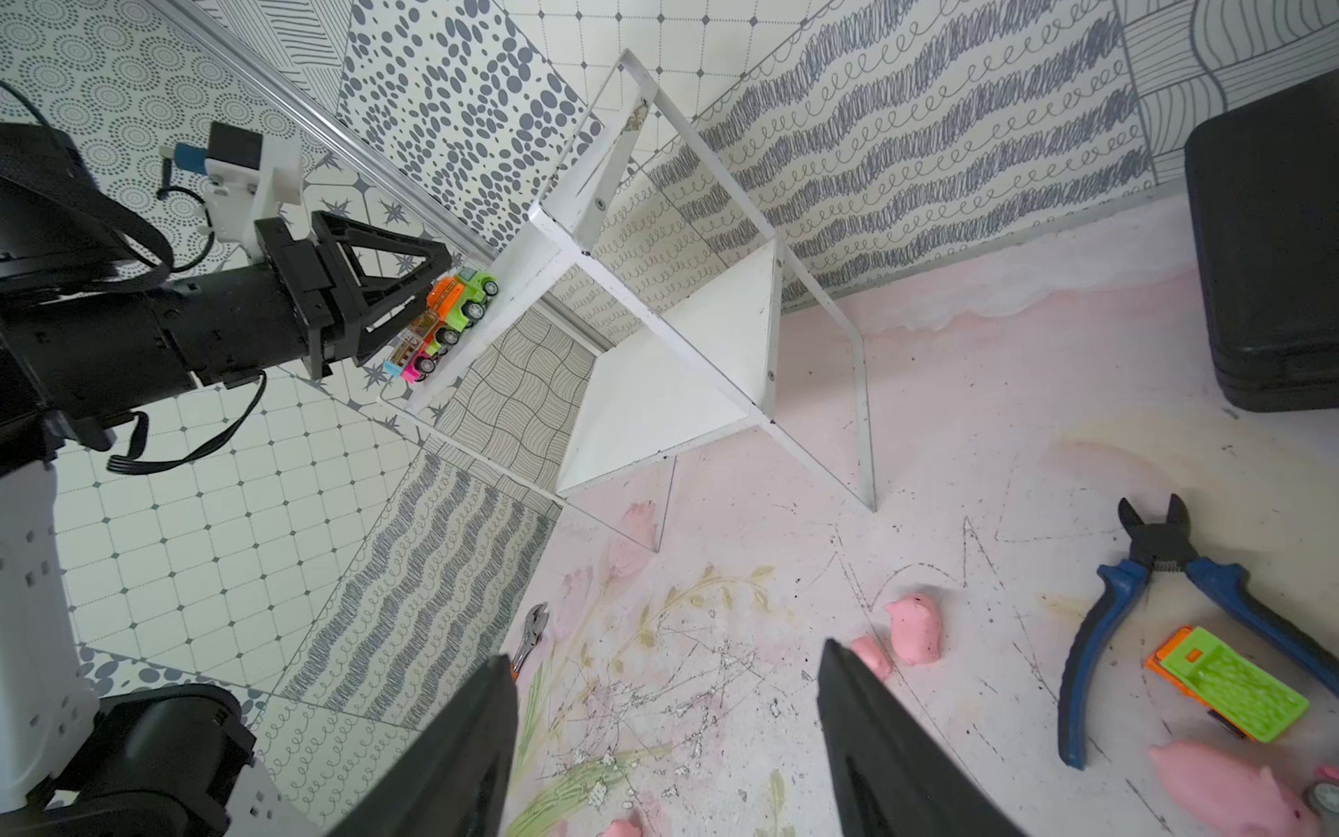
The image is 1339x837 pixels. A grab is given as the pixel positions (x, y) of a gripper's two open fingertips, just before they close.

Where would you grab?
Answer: [[917, 689], [924, 583]]

